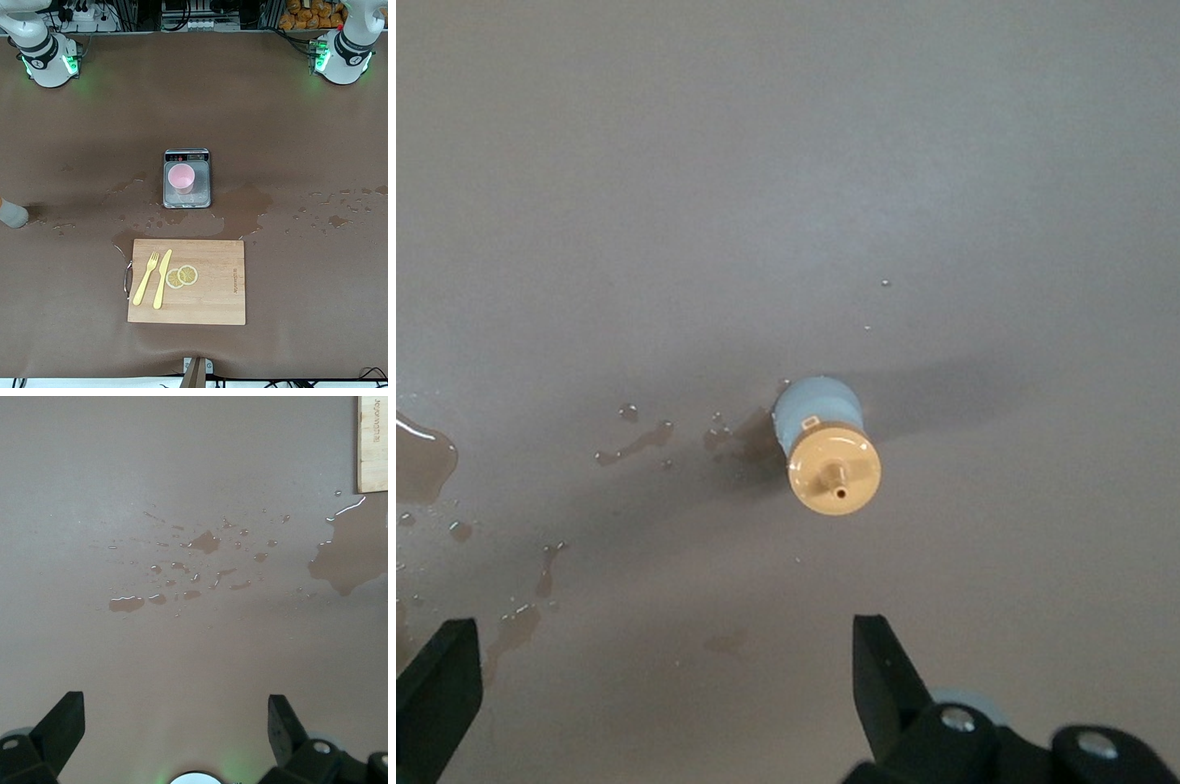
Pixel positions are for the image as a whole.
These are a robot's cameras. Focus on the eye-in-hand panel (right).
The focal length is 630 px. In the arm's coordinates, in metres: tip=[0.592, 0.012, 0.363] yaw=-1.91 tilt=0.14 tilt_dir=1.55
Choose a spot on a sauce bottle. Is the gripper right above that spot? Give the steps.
Sauce bottle: at (826, 440)
Spot straight below the gripper: (750, 396)
Error right in the image ≈ 0.053 m
Error up in the image ≈ 0.000 m
Image right, in the arm's axes = (cos(yaw), sin(yaw)) = (cos(-1.91), sin(-1.91)) = (-0.333, -0.943)
Image up, in the arm's axes = (-sin(yaw), cos(yaw)) = (0.943, -0.333)
Move = error right * image right + error up * image up = 0.053 * (-0.333, -0.943) + 0.000 * (0.943, -0.333) = (-0.018, -0.050) m
New position = tip + move = (0.592, 0.012) + (-0.018, -0.050) = (0.574, -0.038) m
Length of the move = sqrt((-0.018)^2 + (-0.050)^2) = 0.053 m
Lined up (within 0.02 m)? 0.053 >= 0.02, so no
